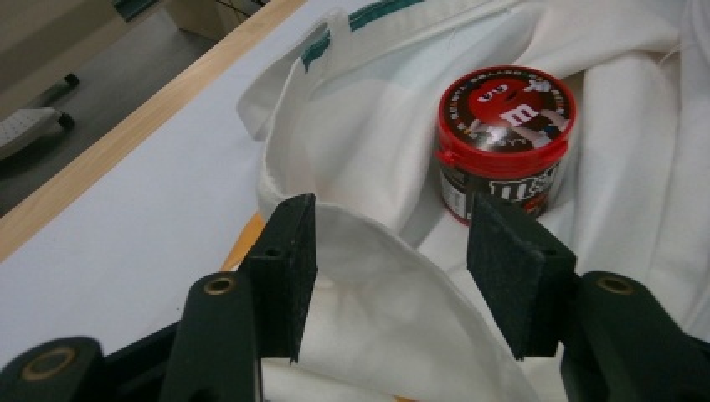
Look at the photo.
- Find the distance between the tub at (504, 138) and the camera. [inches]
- Around 6.6 in.
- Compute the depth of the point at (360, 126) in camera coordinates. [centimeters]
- Around 24.1 cm.
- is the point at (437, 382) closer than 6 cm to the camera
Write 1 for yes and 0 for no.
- 0
